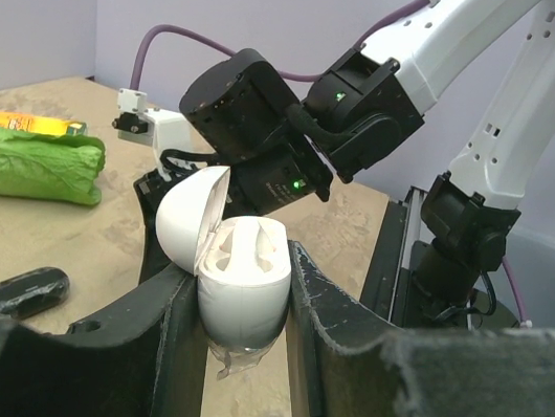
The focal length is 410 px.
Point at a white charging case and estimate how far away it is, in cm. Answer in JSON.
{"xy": [238, 257], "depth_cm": 10.5}
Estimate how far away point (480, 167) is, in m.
0.40
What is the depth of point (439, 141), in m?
0.71
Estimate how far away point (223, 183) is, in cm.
13.4
